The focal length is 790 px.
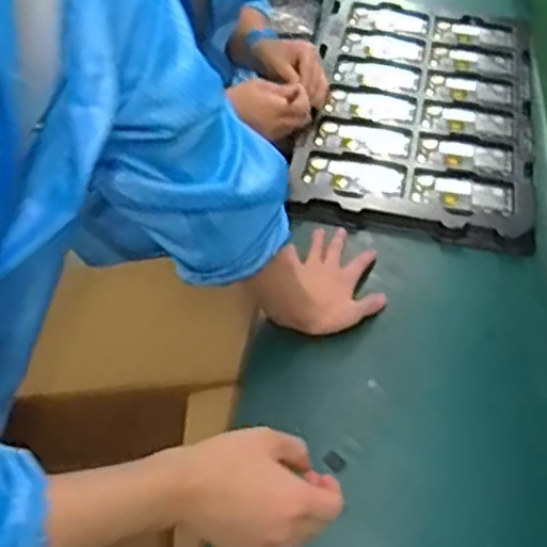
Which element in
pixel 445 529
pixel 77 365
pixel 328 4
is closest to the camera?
pixel 445 529

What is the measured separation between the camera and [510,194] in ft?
3.315

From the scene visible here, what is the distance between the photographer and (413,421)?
798 mm

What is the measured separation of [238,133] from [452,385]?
0.363 meters

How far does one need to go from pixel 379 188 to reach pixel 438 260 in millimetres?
138

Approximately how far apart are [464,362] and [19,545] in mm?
563

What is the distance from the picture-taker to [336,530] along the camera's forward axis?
711 millimetres

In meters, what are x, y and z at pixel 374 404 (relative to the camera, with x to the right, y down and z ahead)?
(0.105, 0.135, 0.811)

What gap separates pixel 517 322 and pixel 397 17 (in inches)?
26.94

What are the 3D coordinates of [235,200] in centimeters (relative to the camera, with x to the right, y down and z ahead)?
(-3.1, -5.9, 64.8)

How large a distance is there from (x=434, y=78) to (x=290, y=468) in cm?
82.6

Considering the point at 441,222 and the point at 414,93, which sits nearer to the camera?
the point at 441,222

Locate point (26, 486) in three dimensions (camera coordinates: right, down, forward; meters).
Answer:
(-0.124, 0.107, 0.407)

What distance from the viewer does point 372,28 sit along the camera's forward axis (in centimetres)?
131.4

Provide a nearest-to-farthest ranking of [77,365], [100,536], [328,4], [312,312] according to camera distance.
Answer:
[100,536] → [312,312] → [77,365] → [328,4]

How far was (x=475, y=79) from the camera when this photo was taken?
3.984 ft

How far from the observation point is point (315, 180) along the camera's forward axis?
1.020 metres

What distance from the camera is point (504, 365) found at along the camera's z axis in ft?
2.745

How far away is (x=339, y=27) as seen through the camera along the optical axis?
1.306 metres

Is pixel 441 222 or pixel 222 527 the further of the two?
pixel 441 222

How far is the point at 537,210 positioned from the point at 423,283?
204 millimetres

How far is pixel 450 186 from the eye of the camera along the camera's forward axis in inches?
40.18

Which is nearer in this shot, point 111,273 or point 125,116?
point 125,116
